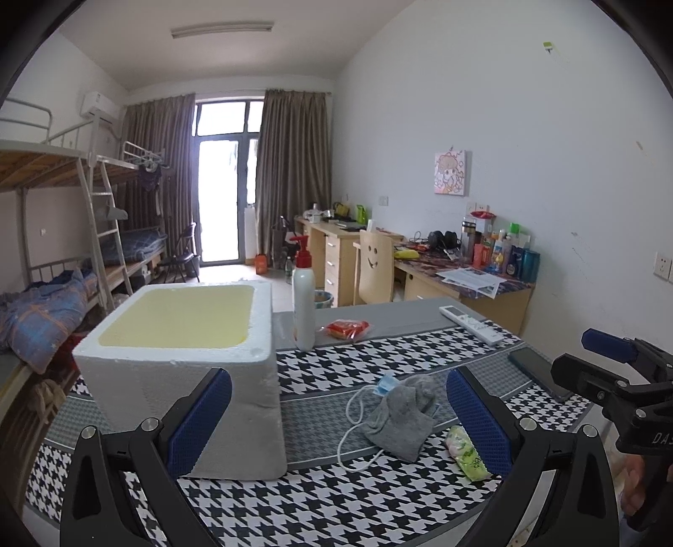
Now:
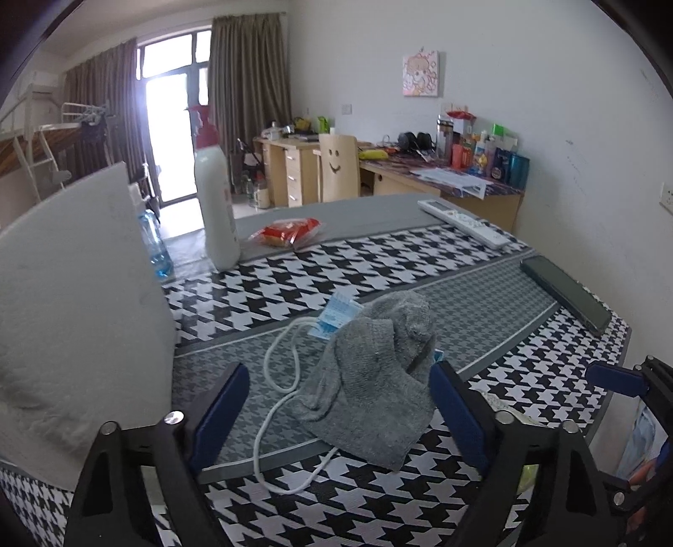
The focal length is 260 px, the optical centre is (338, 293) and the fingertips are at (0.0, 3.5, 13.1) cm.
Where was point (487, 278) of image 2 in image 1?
[481, 367]
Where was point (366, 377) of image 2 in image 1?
[401, 412]
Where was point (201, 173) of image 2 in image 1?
[302, 286]
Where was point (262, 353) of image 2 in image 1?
[341, 403]
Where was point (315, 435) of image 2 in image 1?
[372, 443]
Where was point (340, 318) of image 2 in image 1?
[388, 386]
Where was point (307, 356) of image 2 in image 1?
[366, 407]
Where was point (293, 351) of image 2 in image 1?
[360, 403]
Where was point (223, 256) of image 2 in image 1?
[306, 342]
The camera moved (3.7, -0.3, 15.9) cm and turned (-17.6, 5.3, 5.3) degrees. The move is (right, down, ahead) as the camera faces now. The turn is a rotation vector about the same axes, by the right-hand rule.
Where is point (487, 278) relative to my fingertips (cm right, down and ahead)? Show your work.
In image 1: (481, 367)
Lens distortion: too large to triangulate
Depth by eye ≈ 27.6 cm
Right of the camera ≈ 18.0 cm
Down from the camera ≈ -1.7 cm
Offset = (right, down, depth) - fingertips = (18.0, -1.7, 27.6) - (0.0, 3.5, 13.1) = (18.0, -5.2, 14.5) cm
Is that point where the fingertips would close? no
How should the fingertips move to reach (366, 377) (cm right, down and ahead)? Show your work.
In image 1: (401, 412)
Lens distortion: too large to triangulate
Depth by eye ≈ 12.1 cm
Right of the camera ≈ 1.4 cm
Down from the camera ≈ 4.1 cm
Offset = (right, down, depth) - fingertips = (1.4, 4.1, 12.1) - (0.0, 3.5, 13.1) = (1.4, 0.6, -1.0) cm
Is that point where the fingertips would close? yes
